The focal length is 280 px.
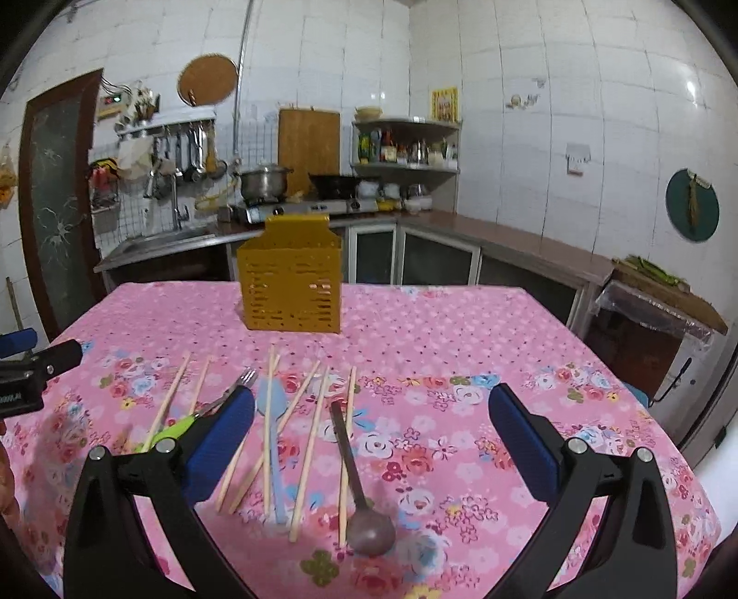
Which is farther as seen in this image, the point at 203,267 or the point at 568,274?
the point at 203,267

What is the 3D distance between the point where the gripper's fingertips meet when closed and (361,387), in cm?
20.1

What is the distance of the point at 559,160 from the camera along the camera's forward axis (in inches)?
45.27

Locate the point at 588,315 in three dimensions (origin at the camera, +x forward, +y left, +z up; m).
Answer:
(0.807, -0.790, -0.048)

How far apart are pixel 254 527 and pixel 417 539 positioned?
125 mm

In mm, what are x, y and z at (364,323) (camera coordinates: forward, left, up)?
(456, 9, -34)

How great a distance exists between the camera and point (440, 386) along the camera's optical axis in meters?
0.32

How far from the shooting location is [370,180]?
5.975 feet

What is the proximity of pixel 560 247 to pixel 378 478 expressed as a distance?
1.37 m

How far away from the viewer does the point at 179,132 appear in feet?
3.53

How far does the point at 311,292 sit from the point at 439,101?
202.3 centimetres

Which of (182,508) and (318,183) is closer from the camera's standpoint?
(182,508)

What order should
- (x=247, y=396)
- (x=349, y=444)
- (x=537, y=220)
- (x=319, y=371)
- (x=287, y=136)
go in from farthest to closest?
(x=287, y=136) > (x=537, y=220) > (x=319, y=371) > (x=349, y=444) > (x=247, y=396)

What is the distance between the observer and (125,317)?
410mm

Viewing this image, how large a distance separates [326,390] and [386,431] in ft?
0.29

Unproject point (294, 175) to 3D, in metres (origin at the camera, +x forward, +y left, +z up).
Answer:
(1.614, 0.477, 0.800)

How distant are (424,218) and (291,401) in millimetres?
1429

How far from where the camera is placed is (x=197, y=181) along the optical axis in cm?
125.5

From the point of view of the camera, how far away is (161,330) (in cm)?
38.9

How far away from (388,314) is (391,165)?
1.52 m

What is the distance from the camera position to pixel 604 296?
77.1 centimetres

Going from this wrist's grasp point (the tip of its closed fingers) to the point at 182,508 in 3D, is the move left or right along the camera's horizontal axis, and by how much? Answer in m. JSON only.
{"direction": "left", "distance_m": 0.043}

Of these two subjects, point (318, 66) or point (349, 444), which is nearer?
point (349, 444)

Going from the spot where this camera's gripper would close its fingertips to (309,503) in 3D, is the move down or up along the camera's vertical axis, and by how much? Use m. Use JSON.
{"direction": "down", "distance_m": 0.126}

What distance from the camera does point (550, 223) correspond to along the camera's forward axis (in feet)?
4.32

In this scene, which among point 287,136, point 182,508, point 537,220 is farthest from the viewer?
point 287,136

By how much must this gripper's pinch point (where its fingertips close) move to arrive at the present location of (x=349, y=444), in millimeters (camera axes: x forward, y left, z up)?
(108, 20, -94)
